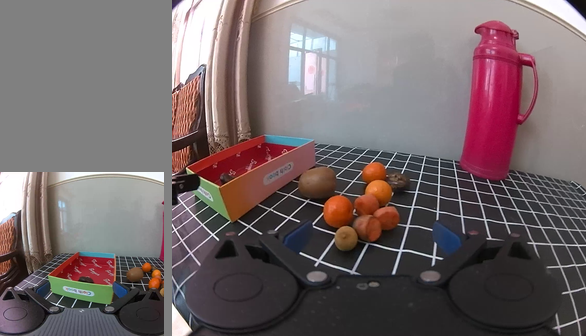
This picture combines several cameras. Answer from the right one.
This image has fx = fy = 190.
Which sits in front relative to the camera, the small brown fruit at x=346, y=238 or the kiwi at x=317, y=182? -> The small brown fruit is closer.
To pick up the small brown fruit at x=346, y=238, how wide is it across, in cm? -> 2.7 centimeters wide.
